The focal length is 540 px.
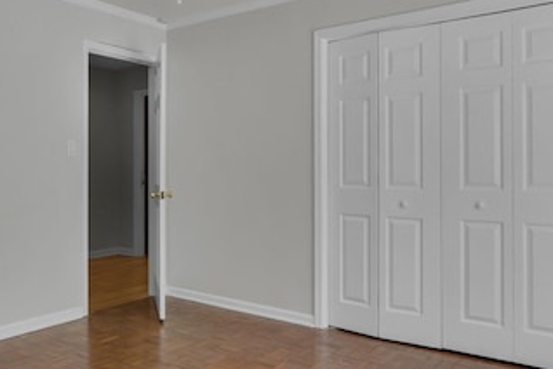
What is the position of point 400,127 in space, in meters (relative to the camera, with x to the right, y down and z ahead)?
(0.78, -0.37, 3.64)

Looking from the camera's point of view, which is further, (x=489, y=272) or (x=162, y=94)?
(x=162, y=94)

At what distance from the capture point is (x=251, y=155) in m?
4.23

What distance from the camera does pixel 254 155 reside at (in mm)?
4215

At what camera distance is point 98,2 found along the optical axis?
3.98m

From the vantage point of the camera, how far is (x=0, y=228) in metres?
3.35

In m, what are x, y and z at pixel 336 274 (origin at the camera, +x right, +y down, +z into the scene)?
(0.40, 0.63, 3.94)

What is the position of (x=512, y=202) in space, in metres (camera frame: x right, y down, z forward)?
(1.32, 0.10, 3.32)

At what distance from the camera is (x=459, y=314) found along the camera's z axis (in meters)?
3.51

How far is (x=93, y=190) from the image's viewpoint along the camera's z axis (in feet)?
21.6

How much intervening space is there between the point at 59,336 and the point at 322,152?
2.23m

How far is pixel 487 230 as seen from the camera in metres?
3.41

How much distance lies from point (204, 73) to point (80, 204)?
58.8 inches

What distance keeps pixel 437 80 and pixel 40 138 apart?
2.68 m

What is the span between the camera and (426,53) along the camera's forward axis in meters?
3.54

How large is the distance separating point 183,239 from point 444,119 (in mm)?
2325

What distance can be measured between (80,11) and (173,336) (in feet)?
8.21

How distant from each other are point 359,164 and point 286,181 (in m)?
0.57

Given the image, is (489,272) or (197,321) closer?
(489,272)

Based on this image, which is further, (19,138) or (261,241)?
(261,241)

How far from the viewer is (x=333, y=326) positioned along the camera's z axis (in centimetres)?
397
